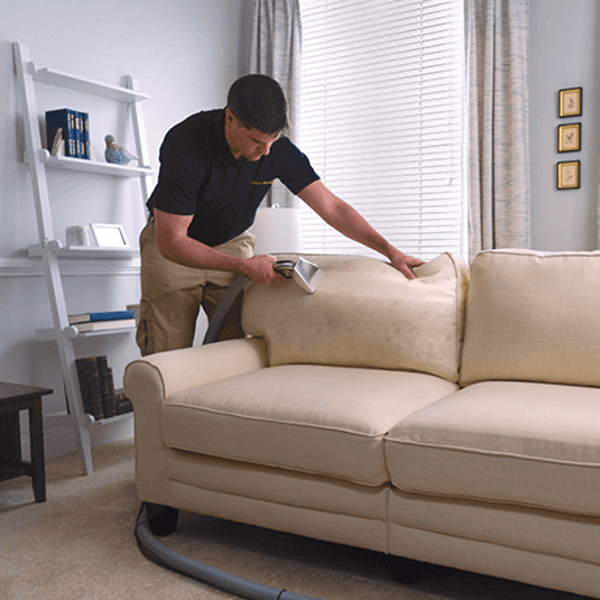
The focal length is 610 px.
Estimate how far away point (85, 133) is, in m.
2.91
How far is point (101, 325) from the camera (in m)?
2.85
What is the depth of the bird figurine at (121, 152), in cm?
308.4
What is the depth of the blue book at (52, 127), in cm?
284.8
